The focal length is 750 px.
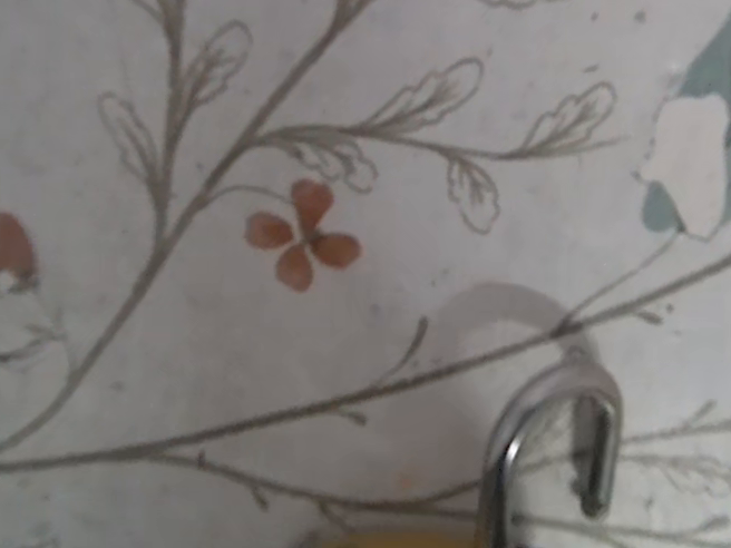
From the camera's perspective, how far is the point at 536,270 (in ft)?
0.300

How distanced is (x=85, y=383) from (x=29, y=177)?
0.024m

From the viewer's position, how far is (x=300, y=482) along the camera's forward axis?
10.0cm

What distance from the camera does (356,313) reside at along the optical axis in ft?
0.303

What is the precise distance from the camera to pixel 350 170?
0.284 ft

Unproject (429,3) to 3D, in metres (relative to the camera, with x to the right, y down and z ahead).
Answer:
(0.007, -0.029, 0.080)

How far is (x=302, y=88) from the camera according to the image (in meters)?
0.083

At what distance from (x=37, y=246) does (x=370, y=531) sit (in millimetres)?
53

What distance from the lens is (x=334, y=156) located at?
86mm

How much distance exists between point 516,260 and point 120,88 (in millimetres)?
49

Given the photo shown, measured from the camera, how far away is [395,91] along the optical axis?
84 millimetres

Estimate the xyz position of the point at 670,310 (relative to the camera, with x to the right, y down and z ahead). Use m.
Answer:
(0.039, 0.004, 0.094)

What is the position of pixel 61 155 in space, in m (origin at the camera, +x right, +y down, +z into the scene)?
(-0.034, -0.013, 0.085)

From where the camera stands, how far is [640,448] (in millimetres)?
100

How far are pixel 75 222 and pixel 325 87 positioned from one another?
32 mm

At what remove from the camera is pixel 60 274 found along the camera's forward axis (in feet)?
0.293
